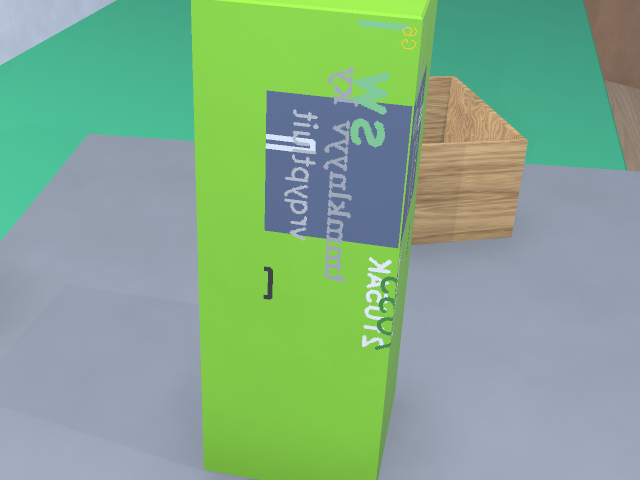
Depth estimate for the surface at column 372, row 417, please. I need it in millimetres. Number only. 333
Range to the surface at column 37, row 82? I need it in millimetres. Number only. 781
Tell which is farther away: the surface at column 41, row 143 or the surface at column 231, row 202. surface at column 41, row 143
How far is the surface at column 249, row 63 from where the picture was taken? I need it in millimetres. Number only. 276
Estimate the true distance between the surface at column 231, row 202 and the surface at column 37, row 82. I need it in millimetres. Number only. 545
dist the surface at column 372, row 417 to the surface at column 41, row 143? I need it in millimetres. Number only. 426
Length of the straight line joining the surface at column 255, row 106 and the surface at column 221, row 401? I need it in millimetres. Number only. 126
